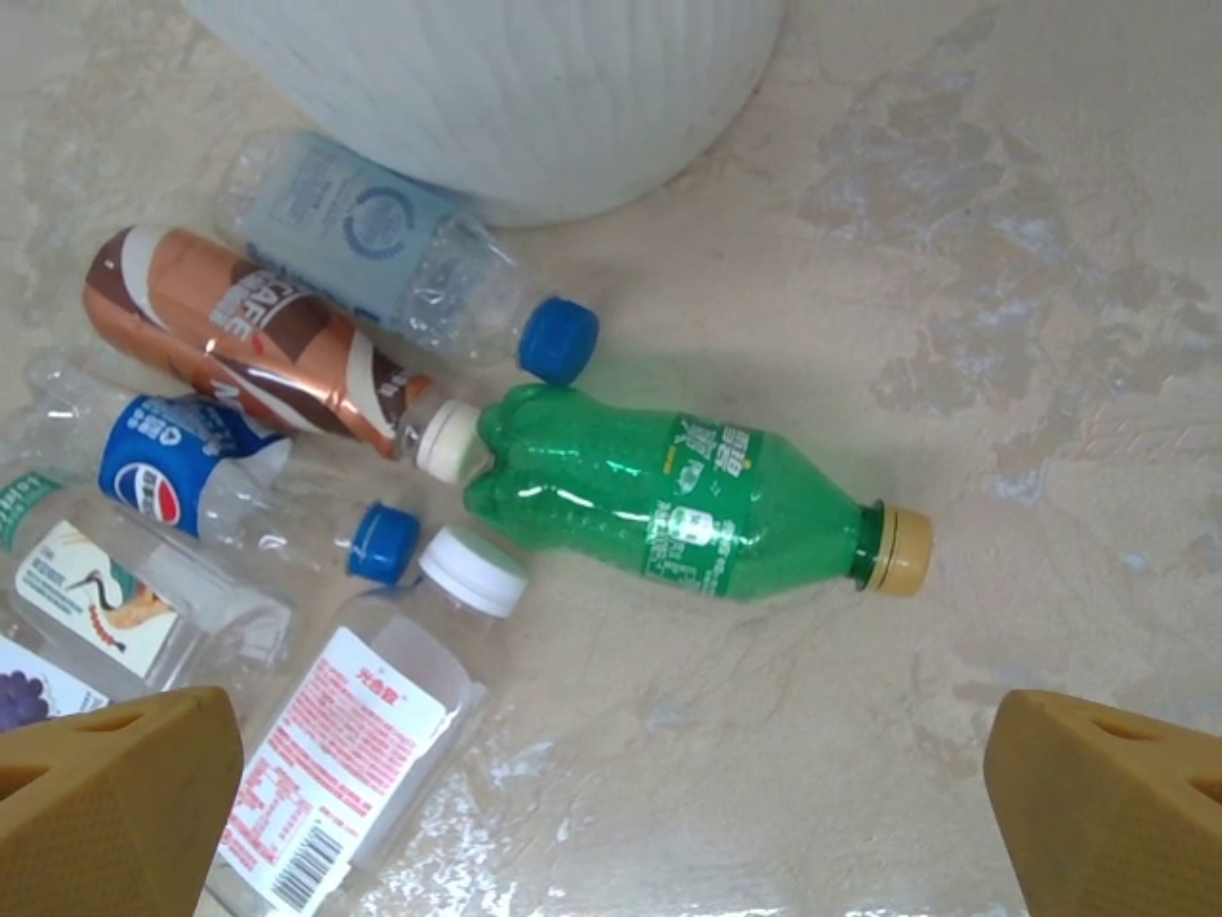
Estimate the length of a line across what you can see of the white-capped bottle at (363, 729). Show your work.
Actual size ~ 5.8 cm
Edges: (296, 688), (431, 771)
Size in pixels = sqrt((431 - 296)**2 + (771 - 688)**2) = 158 px
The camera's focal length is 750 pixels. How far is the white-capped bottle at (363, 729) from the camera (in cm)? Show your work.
Depth = focal length * actual size / size in pixels = 750 * 5.8 / 158 = 27.5 cm
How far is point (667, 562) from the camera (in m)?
0.25
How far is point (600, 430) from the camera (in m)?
0.26
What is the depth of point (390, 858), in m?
0.31
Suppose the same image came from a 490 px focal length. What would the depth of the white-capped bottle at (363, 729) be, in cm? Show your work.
Depth = focal length * actual size / size in pixels = 490 * 5.8 / 158 = 18.0 cm
